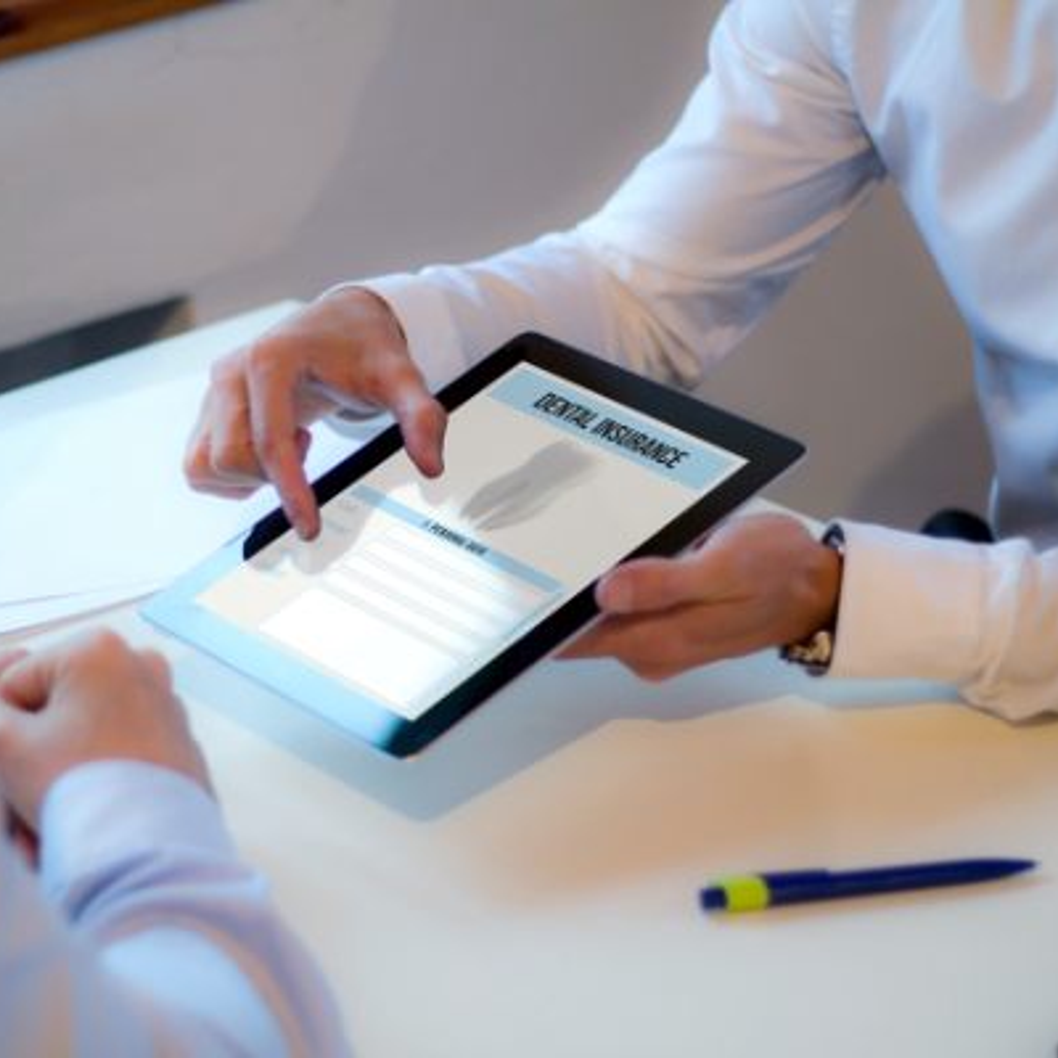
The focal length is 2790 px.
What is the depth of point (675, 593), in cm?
114.2
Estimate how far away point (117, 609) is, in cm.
124.1
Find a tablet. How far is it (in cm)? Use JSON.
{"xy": [472, 540], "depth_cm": 116.6}
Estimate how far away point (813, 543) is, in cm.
119.5
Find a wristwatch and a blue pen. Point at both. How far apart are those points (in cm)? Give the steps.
Wristwatch: at (823, 636), depth ≈ 117.4 cm
Blue pen: at (850, 882), depth ≈ 108.2 cm
Difference across the image ≈ 9.2 cm
Depth difference = 117.4 − 108.2 = 9.2 cm
Distance = √(difference across the image² + depth difference²) = √(9.2² + 9.2²) = 13.0 cm
